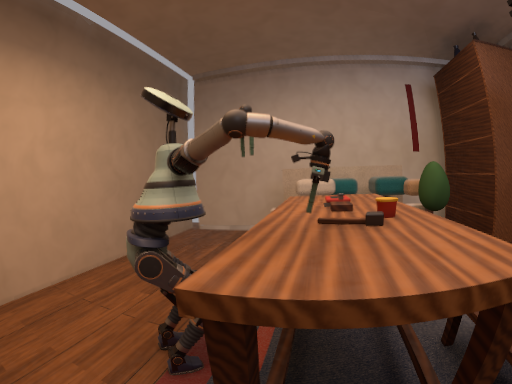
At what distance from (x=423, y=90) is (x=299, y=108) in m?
2.402

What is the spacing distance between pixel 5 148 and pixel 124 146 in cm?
173.6

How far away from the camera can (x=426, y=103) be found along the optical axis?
3530 millimetres

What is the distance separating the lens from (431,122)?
3.538 meters

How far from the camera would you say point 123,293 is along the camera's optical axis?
1.842m

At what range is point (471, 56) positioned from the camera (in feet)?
6.297

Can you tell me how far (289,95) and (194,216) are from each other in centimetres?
374.8

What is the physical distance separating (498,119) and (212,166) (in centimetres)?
460.7

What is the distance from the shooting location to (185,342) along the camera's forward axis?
3.201 feet

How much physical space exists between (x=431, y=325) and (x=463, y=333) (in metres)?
0.226

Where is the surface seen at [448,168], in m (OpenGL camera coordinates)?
(3.046, 0.372, -3.070)

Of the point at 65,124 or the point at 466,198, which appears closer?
the point at 65,124

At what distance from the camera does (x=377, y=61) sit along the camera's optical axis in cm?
360.8

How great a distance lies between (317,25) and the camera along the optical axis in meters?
2.823

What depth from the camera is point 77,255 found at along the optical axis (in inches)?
85.60

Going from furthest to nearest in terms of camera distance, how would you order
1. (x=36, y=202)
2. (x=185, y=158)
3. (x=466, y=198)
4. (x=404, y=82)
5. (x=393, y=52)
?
(x=404, y=82) > (x=393, y=52) > (x=466, y=198) > (x=36, y=202) > (x=185, y=158)

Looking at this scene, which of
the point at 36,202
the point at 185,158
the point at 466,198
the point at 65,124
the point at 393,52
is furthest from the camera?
the point at 393,52

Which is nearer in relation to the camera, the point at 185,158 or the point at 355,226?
the point at 355,226

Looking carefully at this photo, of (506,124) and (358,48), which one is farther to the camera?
(358,48)

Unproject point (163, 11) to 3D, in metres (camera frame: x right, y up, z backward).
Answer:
(-1.122, 2.189, -2.290)

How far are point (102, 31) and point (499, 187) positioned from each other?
5273 mm

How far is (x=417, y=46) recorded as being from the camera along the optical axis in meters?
2.980

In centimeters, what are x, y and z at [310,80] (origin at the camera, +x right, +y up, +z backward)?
(97.3, 199.1, -403.2)
